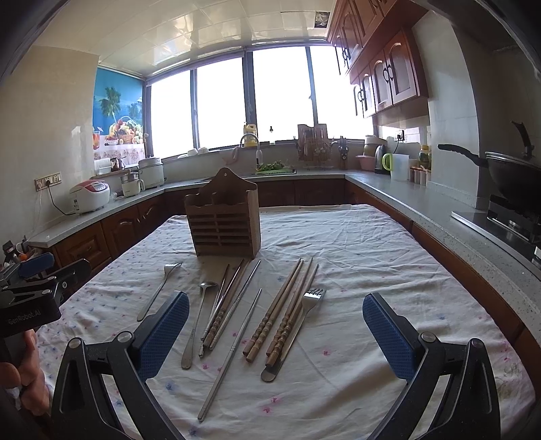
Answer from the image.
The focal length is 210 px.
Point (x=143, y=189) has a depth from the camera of 1510mm.
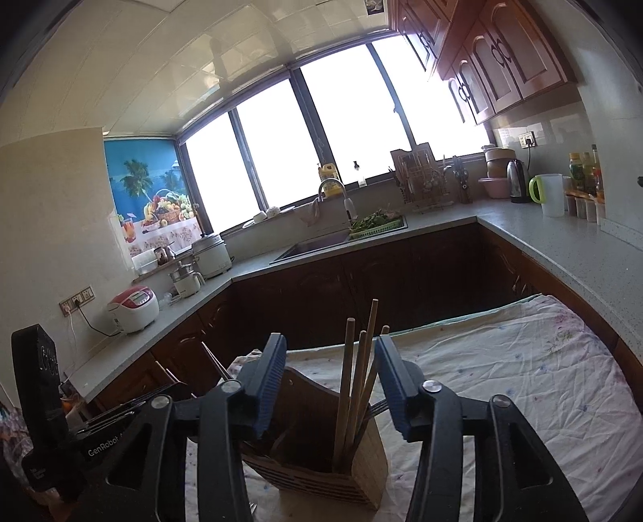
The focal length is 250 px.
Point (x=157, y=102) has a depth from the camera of 1191mm.
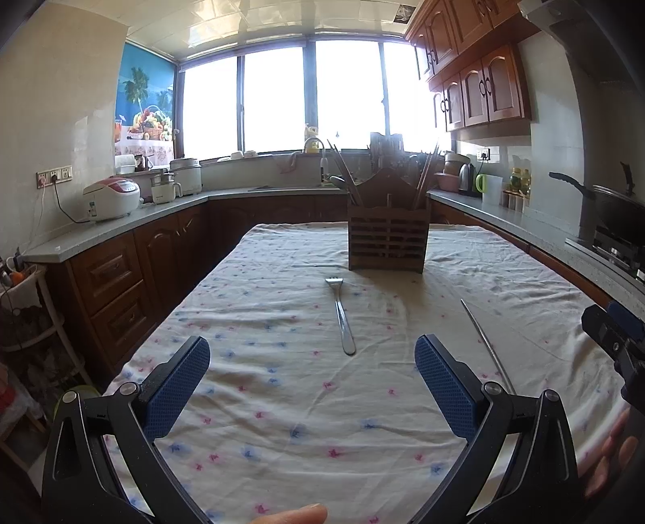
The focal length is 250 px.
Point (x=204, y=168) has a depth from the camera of 1982mm.
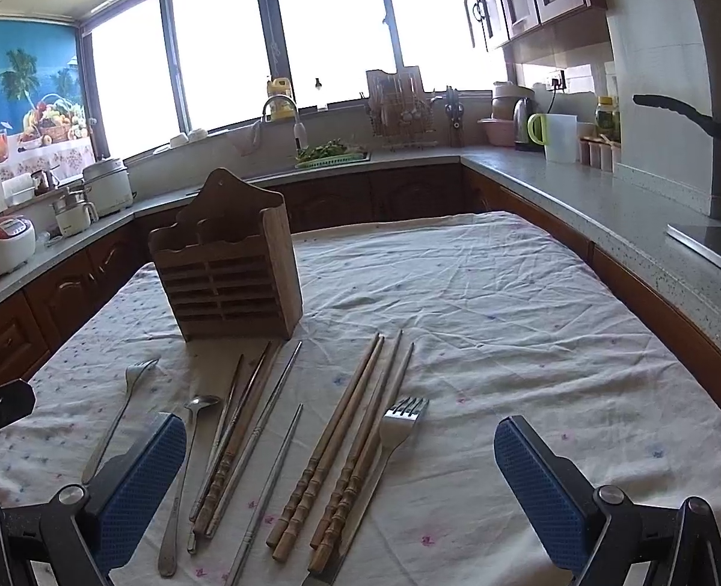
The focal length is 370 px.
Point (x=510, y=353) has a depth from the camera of 311mm.
